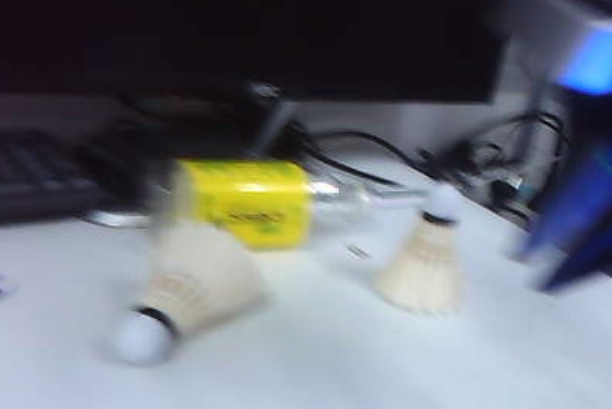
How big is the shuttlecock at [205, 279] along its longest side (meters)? 0.072 m
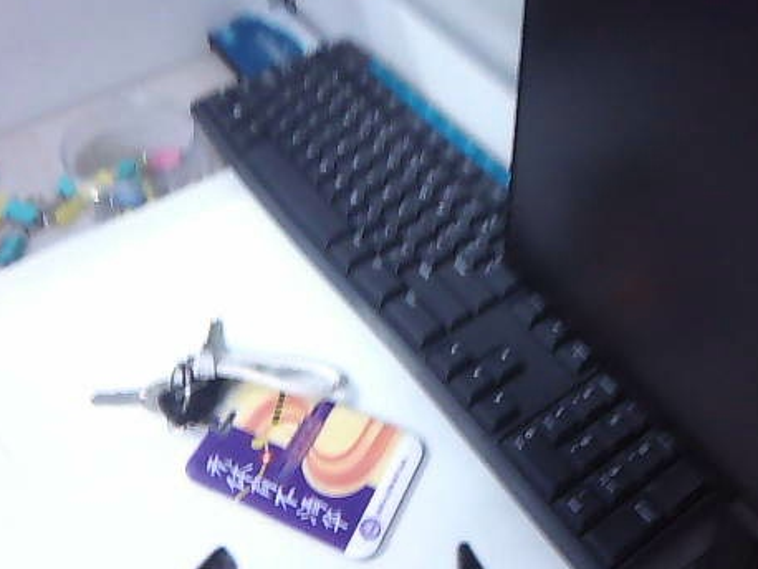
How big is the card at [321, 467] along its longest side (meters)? 0.100 m
